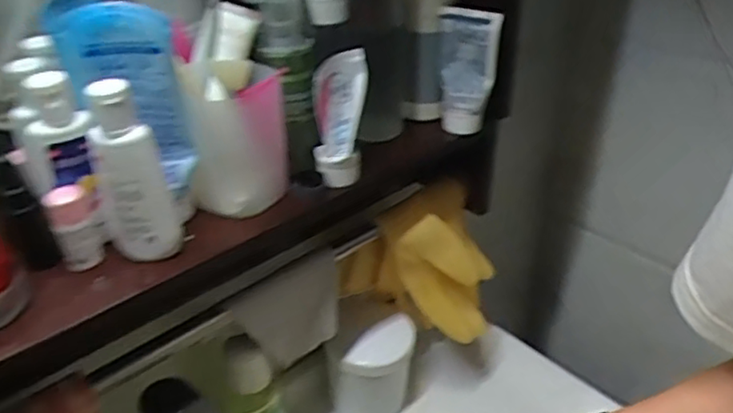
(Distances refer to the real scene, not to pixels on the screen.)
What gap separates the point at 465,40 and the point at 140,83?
27.0 centimetres

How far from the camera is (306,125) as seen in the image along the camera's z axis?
19.55 inches

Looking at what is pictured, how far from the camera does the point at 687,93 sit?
3.004ft

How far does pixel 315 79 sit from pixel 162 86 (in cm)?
10.9

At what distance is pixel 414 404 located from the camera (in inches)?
28.01

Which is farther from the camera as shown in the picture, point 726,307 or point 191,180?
point 191,180

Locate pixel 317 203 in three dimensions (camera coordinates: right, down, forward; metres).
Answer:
(-0.039, -0.002, 0.501)

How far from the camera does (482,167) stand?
628 millimetres

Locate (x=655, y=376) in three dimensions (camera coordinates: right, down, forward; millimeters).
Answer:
(489, 288, 1059)

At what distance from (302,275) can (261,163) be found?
0.115m

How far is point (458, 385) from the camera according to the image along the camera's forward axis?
0.733 m

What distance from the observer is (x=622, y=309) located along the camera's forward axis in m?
1.043

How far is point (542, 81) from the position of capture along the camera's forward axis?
0.851 meters

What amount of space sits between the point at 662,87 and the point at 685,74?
1.54 inches

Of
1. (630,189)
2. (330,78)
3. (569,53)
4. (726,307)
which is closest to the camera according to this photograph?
(726,307)

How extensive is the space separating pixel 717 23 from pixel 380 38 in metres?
0.624

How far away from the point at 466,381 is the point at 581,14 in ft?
1.590

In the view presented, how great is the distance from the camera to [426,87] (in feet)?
1.879

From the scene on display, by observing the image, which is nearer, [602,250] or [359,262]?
[359,262]

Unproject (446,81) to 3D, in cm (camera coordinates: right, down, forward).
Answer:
(7.2, -11.1, 55.7)

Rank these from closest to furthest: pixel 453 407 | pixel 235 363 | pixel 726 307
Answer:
1. pixel 726 307
2. pixel 235 363
3. pixel 453 407

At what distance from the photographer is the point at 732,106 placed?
0.942 metres

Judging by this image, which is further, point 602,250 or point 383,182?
point 602,250
